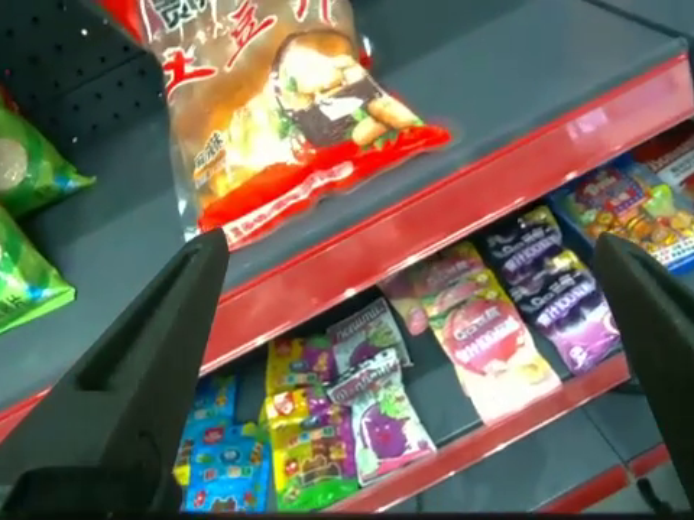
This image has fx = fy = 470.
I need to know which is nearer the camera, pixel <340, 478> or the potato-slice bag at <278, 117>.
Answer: potato-slice bag at <278, 117>
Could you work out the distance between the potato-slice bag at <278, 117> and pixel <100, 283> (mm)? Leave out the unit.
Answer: 183
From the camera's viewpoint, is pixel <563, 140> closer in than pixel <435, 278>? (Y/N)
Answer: Y.
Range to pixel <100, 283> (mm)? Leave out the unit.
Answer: 360
